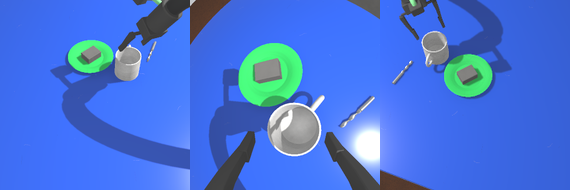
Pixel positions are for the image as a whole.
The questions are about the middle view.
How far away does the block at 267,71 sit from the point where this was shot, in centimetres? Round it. 28
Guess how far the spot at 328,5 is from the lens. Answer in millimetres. 316
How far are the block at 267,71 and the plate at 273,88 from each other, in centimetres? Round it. 5
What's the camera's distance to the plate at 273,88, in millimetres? 294
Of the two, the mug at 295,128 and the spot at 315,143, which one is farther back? mug at 295,128
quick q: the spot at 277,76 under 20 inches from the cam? yes
